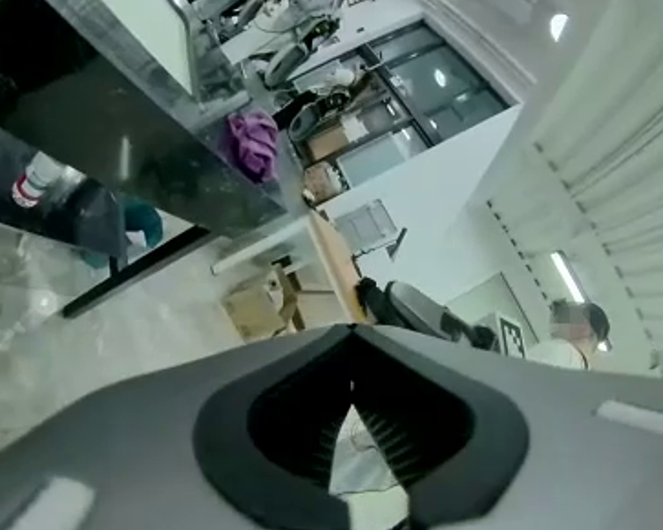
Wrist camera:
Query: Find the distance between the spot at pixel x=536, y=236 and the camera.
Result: 3.1 meters
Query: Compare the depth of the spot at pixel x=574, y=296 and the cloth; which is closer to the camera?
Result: the cloth
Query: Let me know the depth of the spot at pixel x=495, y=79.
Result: 4.0 meters
